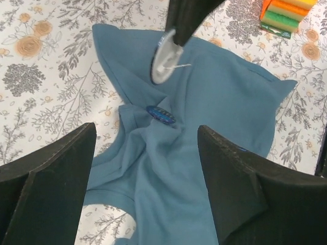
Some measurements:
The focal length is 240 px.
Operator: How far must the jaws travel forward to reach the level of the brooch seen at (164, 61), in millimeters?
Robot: Looks like 44 millimeters.
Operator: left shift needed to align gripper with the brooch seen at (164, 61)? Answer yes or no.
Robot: No.
